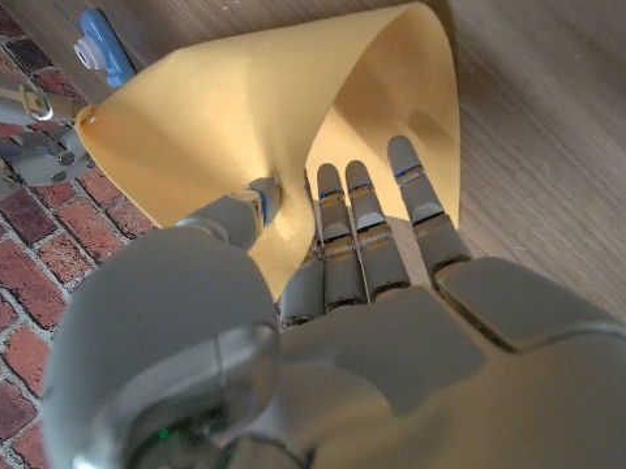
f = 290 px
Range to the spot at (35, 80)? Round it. Approximately 0.66 m.
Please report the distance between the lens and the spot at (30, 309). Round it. Estimated at 0.53 m.
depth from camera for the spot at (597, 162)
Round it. 0.15 m from the camera.
